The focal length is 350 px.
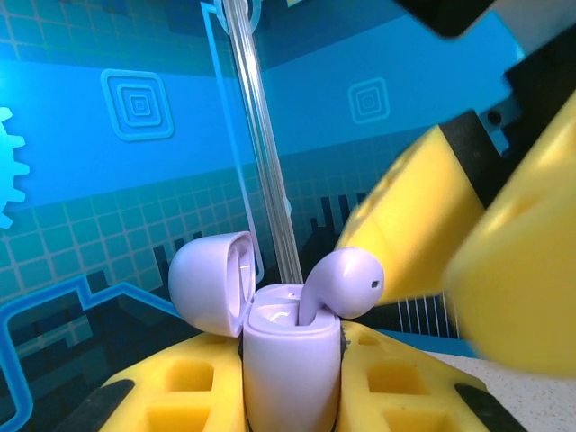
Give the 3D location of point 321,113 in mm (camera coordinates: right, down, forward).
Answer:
(70, -210, 725)

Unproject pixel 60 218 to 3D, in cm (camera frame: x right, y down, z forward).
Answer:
(-31.6, 0.4, 48.3)

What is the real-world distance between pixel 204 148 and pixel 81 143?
0.758 ft

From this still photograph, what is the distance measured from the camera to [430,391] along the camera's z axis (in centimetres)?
6.3

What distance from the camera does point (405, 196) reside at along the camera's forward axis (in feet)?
0.369

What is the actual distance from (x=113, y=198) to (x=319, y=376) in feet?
1.822

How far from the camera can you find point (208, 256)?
2.82 inches

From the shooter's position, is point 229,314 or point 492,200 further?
point 492,200

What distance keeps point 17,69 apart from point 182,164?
0.884 feet

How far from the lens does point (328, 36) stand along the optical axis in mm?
676

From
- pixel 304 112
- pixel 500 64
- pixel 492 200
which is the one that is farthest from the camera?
pixel 304 112

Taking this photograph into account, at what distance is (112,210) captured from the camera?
54.2 centimetres

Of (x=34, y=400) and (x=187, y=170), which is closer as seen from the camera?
(x=34, y=400)

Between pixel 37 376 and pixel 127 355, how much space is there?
0.120 meters

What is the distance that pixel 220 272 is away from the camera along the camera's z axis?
6.9 centimetres

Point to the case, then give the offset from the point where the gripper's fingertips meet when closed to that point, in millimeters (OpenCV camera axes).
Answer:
(292, 378), offset (-1, -4, -29)

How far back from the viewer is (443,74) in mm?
581

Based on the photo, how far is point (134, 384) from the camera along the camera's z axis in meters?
0.060
